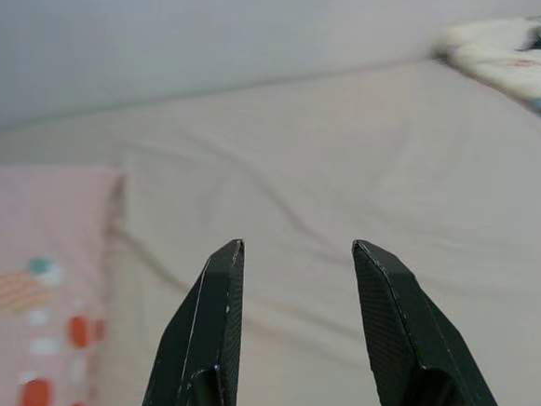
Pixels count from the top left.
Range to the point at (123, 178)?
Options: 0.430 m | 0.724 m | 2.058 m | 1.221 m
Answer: 0.724 m
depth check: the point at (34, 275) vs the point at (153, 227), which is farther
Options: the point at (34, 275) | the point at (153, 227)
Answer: the point at (153, 227)
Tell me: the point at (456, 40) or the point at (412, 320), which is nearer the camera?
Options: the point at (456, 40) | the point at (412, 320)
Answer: the point at (412, 320)
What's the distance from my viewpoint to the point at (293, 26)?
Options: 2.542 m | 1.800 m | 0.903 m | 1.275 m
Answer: 0.903 m
